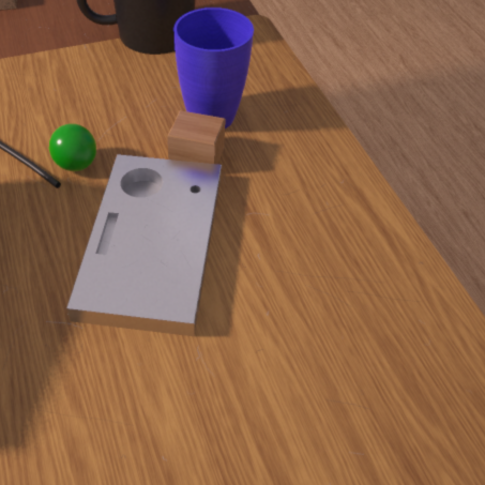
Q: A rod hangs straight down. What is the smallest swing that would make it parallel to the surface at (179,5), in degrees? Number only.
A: 2
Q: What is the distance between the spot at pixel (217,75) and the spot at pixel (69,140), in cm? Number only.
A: 13
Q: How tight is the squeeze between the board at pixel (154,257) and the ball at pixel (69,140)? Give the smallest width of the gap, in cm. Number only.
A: 2
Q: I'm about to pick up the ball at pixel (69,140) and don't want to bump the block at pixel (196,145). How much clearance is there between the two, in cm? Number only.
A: 6
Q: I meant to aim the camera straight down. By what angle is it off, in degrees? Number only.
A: 41
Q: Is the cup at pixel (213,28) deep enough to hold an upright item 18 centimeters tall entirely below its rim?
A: no
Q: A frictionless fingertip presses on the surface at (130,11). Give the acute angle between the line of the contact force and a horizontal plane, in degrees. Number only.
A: 2
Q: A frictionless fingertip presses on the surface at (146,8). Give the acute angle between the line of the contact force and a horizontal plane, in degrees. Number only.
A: 2
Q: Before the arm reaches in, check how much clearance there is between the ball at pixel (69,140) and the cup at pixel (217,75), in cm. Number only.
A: 9
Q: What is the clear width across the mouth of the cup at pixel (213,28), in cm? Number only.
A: 6
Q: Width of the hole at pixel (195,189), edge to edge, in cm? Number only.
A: 1
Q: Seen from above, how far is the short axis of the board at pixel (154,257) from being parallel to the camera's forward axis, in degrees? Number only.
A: 85
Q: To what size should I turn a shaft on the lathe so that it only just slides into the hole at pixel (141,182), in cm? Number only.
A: 3
